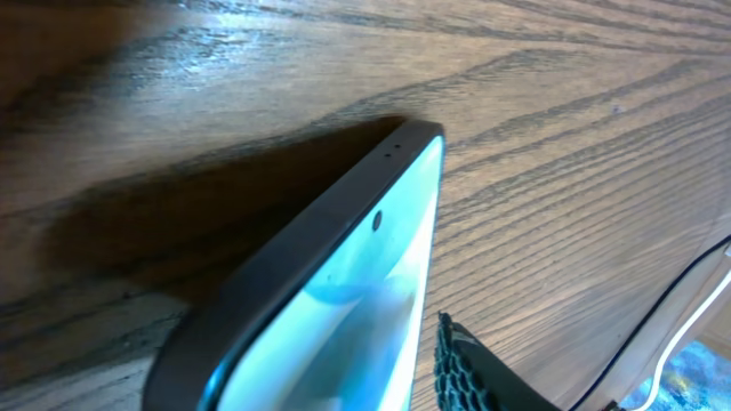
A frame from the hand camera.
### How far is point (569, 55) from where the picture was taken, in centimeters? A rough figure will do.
around 11 cm

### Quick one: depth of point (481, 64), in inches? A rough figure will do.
around 4 in

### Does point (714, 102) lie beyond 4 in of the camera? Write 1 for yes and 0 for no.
1

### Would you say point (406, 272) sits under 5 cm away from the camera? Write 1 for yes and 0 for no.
0

